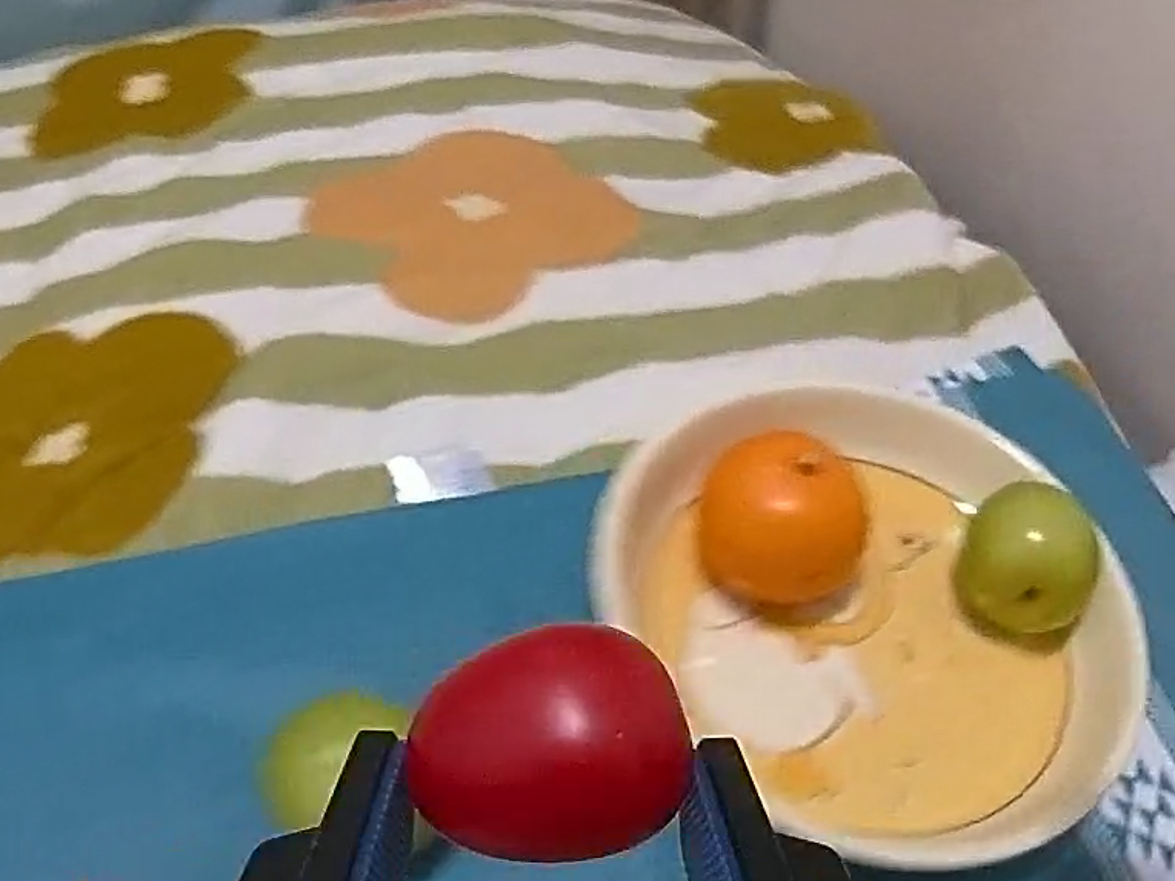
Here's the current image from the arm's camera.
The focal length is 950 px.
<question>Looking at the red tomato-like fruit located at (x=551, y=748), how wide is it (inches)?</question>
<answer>1.4 in</answer>
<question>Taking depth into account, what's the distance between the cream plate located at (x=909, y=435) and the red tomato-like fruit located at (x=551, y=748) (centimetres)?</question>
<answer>About 30.2 cm.</answer>
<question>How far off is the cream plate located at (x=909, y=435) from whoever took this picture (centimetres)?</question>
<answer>It's roughly 36.3 cm from the lens.</answer>
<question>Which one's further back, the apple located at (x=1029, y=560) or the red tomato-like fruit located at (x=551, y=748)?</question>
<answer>My answer is the apple.</answer>
